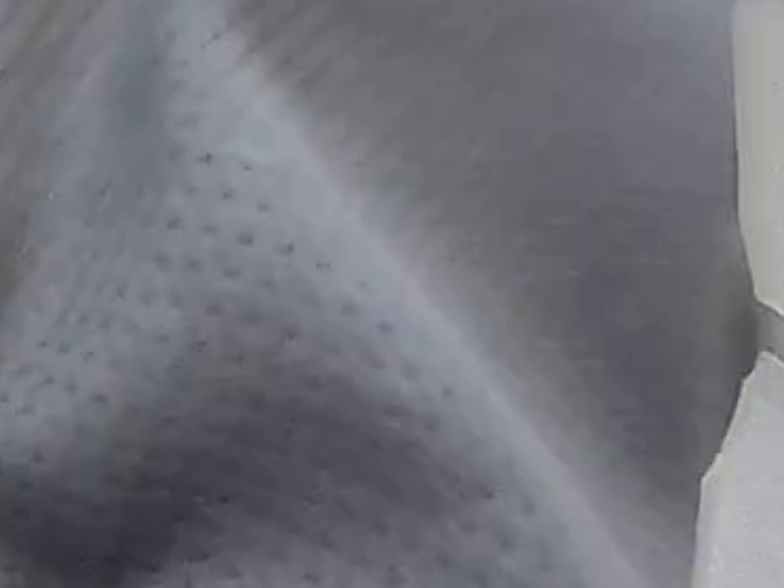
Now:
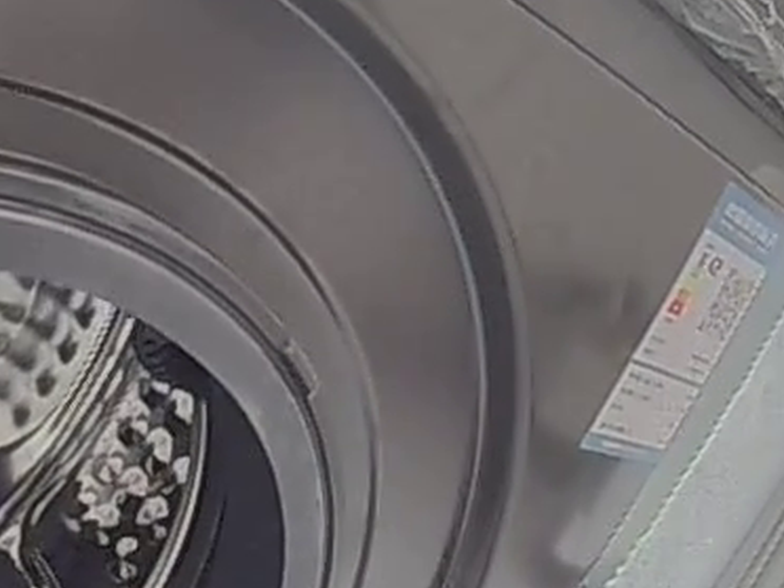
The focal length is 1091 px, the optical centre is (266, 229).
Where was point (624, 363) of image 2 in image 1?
out of view
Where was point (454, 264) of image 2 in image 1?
out of view
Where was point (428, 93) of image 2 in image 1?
out of view
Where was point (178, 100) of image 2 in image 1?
out of view
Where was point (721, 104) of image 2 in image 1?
out of view
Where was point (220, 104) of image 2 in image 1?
out of view
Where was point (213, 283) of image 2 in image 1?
out of view
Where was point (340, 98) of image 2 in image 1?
out of view
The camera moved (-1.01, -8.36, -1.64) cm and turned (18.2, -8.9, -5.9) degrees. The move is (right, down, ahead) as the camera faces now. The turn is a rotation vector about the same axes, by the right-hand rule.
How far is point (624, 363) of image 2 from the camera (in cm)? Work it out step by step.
Same point in image 1: out of view, so can't triangulate
Depth ≈ 37.6 cm
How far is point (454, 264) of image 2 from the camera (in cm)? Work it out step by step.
Same point in image 1: out of view, so can't triangulate
Depth ≈ 31.2 cm
